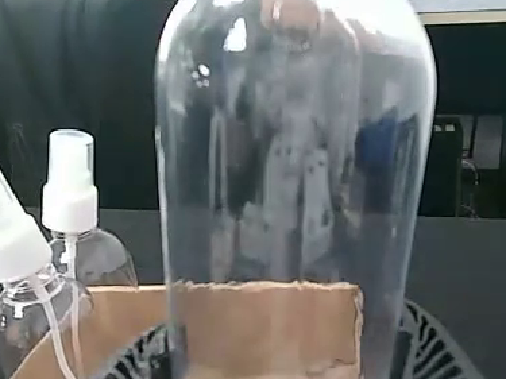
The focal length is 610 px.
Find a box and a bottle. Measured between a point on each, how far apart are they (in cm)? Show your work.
Box: pixel (258, 312), depth ~ 9.7 cm
Bottle: pixel (294, 73), depth ~ 8.3 cm
Offset in the image plane ~ 3.5 cm
Depth offset = 9.7 - 8.3 = 1.4 cm
Distance = sqrt(offset in the image plane**2 + depth offset**2) = sqrt(3.5**2 + 1.4**2) = 3.8 cm
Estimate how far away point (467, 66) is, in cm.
162.5
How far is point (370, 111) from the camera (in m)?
0.09
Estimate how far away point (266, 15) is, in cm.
8.2
